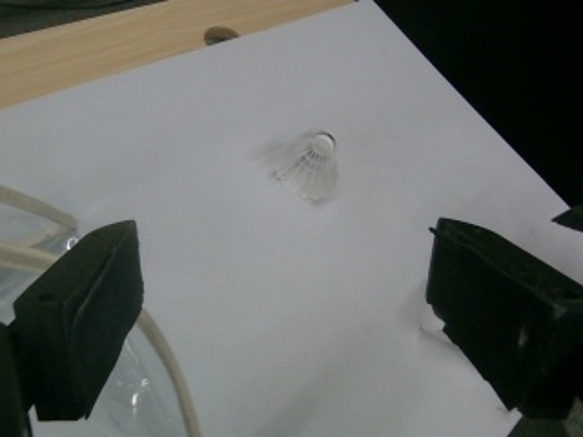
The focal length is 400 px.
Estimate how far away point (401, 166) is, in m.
0.456
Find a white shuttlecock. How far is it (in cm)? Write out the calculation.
Position in the image: (306, 172)
Opposite edges: (297, 192), (334, 140)
Size in pixels = sqrt((334 - 297)**2 + (192 - 140)**2) = 64 px
Real size ~ 6.8 cm
Depth = focal length * real size / size in pixels = 400 * 6.8 / 64 = 42.5 cm
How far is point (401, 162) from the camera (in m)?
0.459
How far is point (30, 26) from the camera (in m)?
1.210
